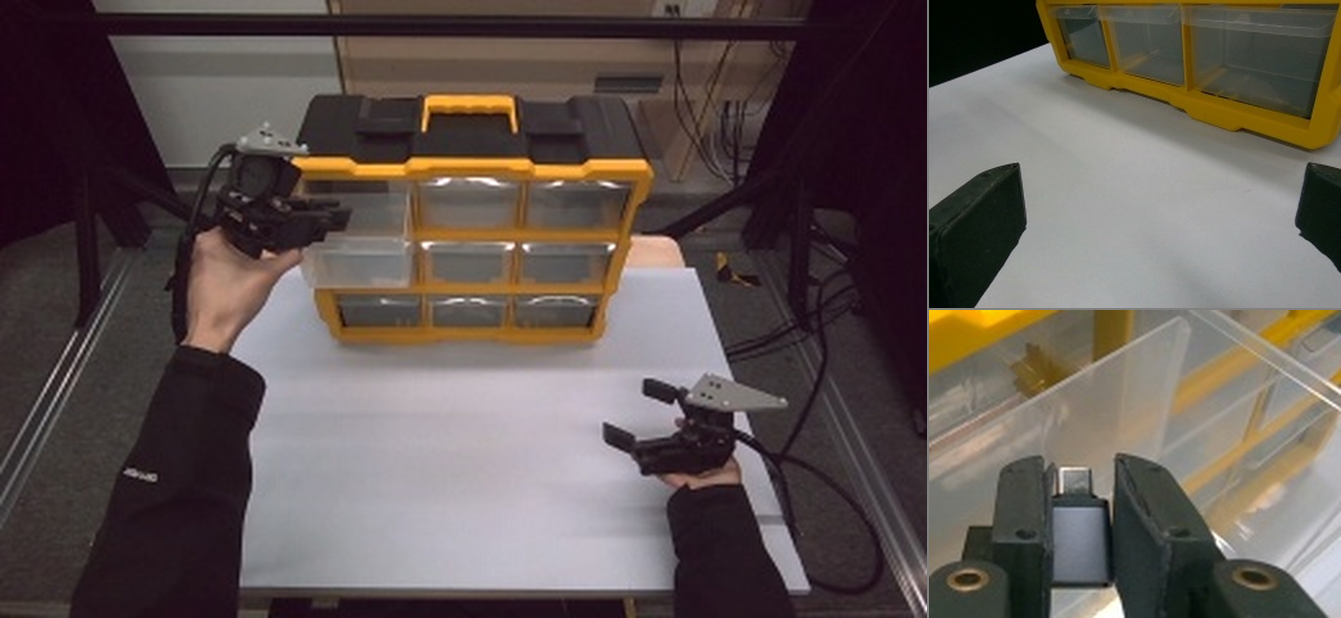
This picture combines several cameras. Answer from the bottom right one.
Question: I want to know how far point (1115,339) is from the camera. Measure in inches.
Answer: Depth: 7.1 in.

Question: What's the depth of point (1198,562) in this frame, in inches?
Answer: The camera is 3.1 in from point (1198,562).

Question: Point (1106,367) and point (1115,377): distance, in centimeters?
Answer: Around 0.6 cm.

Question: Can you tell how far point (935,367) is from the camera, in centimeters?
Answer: Roughly 11.5 cm.

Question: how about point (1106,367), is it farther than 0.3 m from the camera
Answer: no

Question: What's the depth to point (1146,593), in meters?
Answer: Estimated at 0.083 m.

